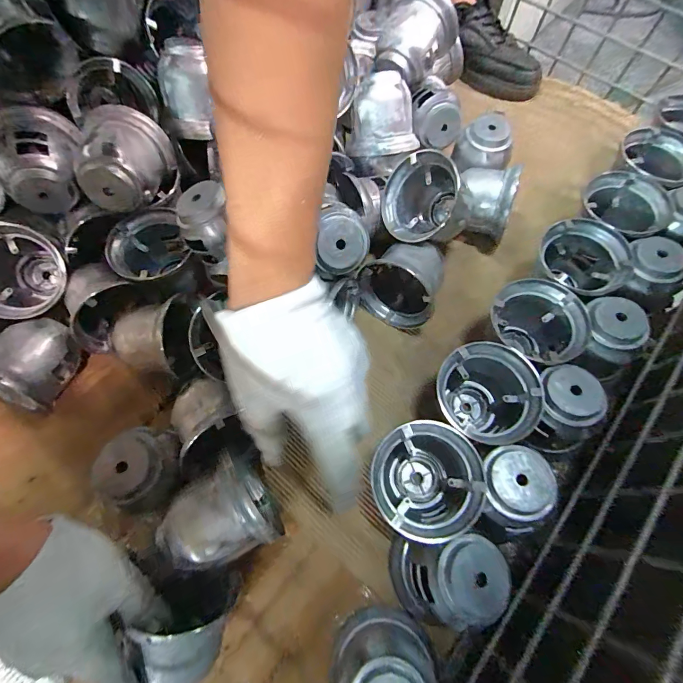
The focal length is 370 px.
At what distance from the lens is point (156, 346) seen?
1.170 feet

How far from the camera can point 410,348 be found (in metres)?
0.440

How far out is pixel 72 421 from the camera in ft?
1.329

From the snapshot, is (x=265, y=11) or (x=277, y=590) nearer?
(x=265, y=11)

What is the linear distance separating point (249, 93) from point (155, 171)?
0.828ft

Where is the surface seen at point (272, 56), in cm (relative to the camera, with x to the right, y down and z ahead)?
(-3.7, -15.1, 19.7)

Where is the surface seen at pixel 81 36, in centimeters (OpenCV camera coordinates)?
(-28.3, -33.3, 40.3)

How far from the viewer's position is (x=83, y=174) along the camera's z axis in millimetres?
365

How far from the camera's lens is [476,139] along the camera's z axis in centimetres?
47.0

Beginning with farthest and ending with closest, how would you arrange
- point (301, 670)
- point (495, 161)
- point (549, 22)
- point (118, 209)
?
point (549, 22) → point (495, 161) → point (118, 209) → point (301, 670)

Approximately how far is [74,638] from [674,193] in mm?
685

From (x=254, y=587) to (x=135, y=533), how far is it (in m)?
0.120

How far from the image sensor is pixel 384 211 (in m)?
0.431

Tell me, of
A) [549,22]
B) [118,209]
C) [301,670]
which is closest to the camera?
[301,670]

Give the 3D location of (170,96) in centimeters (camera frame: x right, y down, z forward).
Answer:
(-19.1, -27.3, 41.3)

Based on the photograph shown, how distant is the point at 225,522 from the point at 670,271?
49.0cm

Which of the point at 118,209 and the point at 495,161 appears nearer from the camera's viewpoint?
the point at 118,209

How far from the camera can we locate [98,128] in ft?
1.216

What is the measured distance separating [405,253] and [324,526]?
291mm

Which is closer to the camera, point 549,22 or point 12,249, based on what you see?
point 12,249

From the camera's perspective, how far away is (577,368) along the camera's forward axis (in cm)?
34.3

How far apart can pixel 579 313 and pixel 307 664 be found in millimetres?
416

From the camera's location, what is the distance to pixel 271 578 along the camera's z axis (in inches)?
13.73
